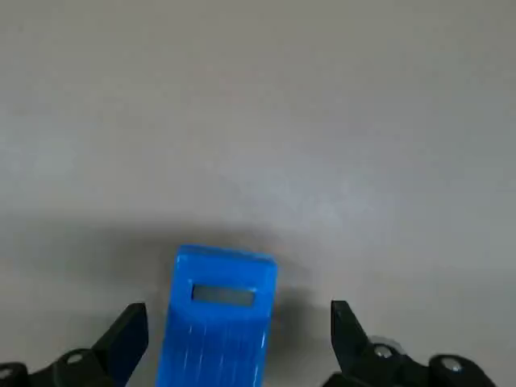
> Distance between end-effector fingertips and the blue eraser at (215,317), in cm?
1.5 centimetres, roughly.
